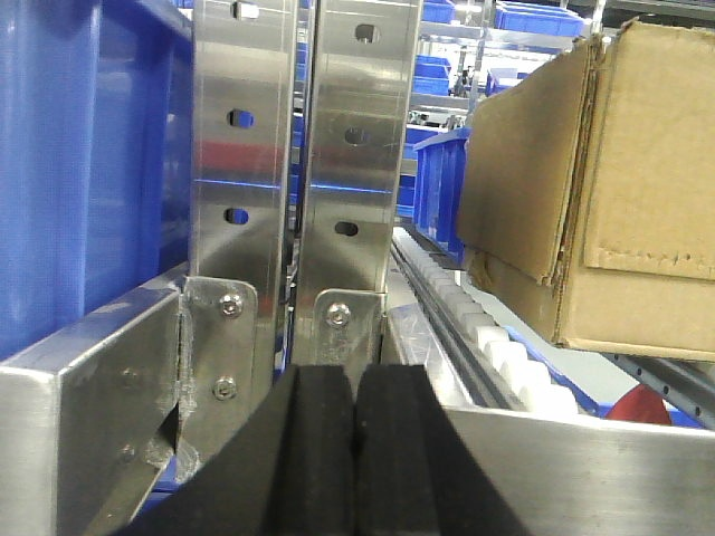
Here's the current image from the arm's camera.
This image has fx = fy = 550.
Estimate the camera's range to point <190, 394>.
approximately 28.3 cm
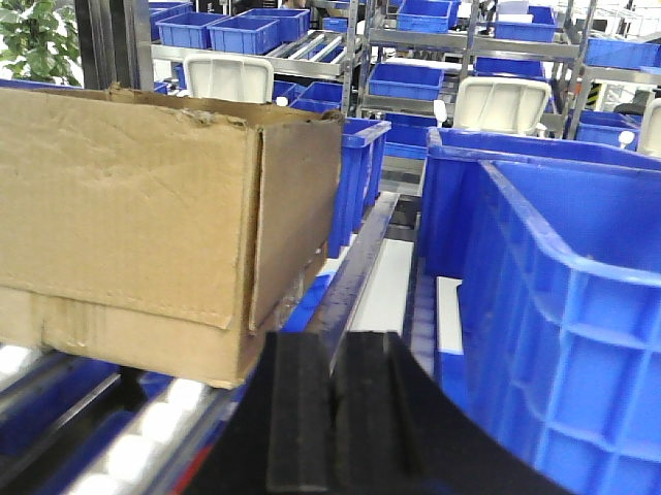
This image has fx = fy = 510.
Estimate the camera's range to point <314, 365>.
approximately 10.4 cm
